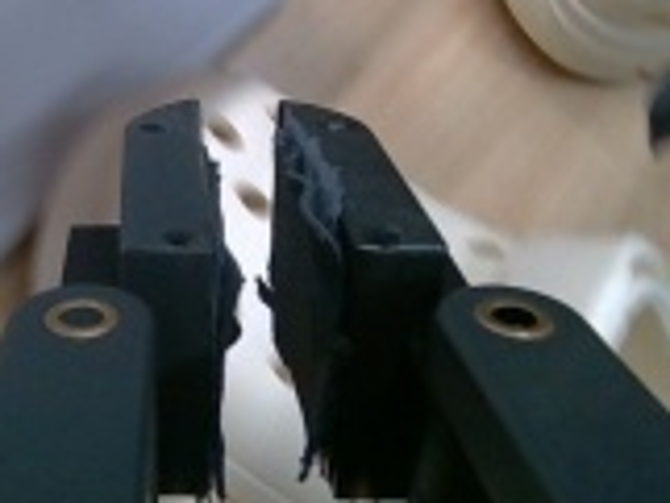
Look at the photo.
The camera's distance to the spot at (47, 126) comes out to 27.1 centimetres.
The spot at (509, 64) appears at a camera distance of 37.6 centimetres.
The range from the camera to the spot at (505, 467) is 6.6 centimetres.
